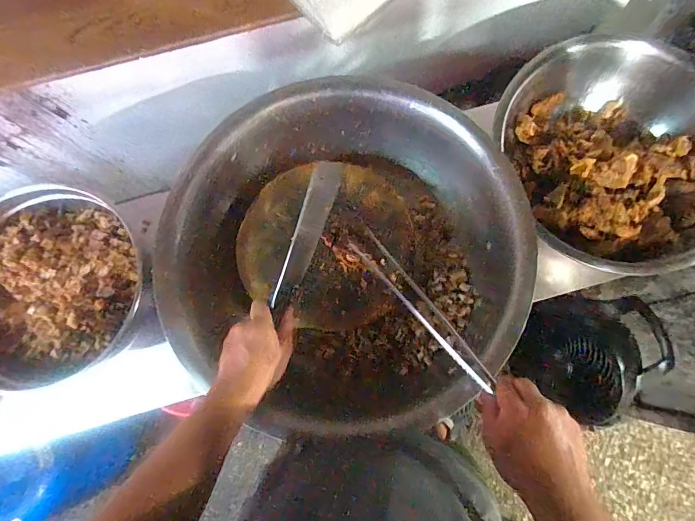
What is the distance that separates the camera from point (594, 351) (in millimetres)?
710

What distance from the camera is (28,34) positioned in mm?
539

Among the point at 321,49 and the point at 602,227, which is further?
the point at 321,49

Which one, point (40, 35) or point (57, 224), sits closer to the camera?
point (40, 35)

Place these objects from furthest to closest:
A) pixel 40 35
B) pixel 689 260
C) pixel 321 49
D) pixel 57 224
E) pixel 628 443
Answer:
pixel 628 443 > pixel 321 49 > pixel 57 224 > pixel 689 260 > pixel 40 35

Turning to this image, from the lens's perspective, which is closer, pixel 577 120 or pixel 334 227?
pixel 334 227

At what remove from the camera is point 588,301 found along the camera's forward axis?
73.2cm

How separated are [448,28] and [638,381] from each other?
742mm

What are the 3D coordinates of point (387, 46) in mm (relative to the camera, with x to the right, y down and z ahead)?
(82, -423, 804)

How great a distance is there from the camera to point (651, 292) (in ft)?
3.197

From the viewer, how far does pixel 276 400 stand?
0.658m

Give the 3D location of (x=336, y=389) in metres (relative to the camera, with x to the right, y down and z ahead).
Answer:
(-0.016, 0.218, 0.684)

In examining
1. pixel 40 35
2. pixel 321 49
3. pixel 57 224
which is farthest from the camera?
pixel 321 49

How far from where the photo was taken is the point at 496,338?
1.837 ft

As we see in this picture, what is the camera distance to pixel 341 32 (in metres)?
0.355

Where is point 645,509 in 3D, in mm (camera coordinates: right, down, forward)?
(948, 789, 1245)

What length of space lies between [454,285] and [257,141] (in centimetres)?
41.7

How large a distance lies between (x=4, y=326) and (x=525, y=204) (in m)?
0.817

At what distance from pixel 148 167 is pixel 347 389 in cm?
68.9

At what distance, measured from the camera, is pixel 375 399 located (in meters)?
0.676

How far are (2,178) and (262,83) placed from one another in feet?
1.927

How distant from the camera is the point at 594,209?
623 mm

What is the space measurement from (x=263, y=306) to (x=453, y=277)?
13.51 inches
